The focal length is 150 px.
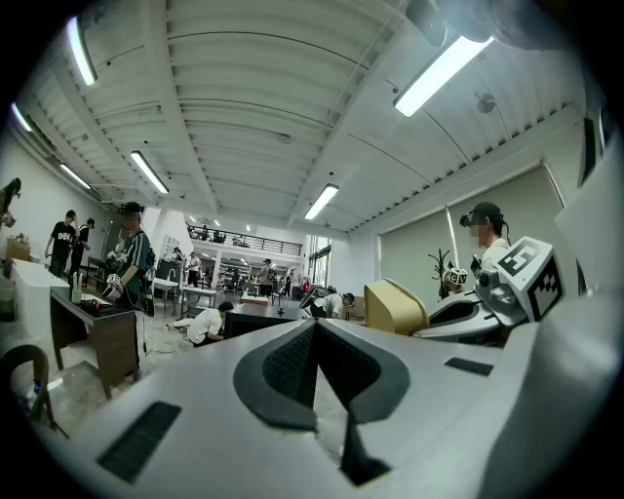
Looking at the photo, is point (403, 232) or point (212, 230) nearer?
point (403, 232)

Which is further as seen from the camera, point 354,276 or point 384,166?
point 354,276

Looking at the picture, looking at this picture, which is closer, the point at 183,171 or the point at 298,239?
the point at 183,171

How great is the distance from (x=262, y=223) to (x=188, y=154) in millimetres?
2237

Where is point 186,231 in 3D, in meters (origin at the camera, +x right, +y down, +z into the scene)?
(-4.782, -0.660, 4.573)

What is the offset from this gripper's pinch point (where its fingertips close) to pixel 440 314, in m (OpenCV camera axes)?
(0.168, 0.037, 0.046)

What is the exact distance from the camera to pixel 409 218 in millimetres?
2456

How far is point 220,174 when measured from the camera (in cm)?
215.5

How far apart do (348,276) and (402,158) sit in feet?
10.22

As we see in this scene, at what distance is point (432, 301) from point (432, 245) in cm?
97.5

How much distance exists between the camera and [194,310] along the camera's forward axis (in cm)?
258.9

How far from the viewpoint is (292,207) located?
3133mm

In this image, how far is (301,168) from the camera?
2.01 m

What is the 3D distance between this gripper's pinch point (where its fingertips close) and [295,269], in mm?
5123

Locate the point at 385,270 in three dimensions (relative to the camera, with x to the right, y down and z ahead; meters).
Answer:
(1.604, 0.479, 3.047)

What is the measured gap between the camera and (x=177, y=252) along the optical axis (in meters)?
3.62

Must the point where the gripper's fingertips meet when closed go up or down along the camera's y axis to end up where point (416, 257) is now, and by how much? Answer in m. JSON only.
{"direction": "down", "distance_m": 0.114}

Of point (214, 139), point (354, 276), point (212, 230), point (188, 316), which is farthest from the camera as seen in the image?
point (212, 230)

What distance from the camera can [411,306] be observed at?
0.544 feet

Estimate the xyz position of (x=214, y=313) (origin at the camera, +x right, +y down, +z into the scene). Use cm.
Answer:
(-136.1, 89.1, 171.4)

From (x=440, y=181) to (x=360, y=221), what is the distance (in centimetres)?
196.9

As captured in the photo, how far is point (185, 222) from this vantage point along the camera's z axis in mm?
4430

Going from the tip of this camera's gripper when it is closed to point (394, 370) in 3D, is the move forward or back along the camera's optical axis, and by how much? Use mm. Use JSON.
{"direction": "back", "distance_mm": 59}

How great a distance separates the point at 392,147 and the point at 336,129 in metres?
0.74

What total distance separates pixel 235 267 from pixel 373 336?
554.4cm

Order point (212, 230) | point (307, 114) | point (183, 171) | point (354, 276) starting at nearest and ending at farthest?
point (307, 114)
point (183, 171)
point (354, 276)
point (212, 230)

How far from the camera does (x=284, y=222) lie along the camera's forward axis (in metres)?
3.70
